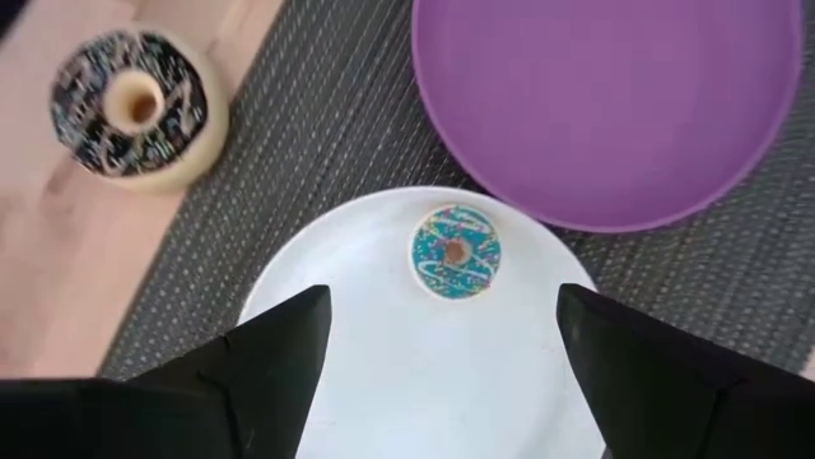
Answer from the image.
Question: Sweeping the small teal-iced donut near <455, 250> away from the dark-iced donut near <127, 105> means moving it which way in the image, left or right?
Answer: right

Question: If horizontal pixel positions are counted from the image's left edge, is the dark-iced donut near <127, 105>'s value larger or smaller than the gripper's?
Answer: smaller

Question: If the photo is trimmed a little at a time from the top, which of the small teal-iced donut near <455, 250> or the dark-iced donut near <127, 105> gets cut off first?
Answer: the dark-iced donut

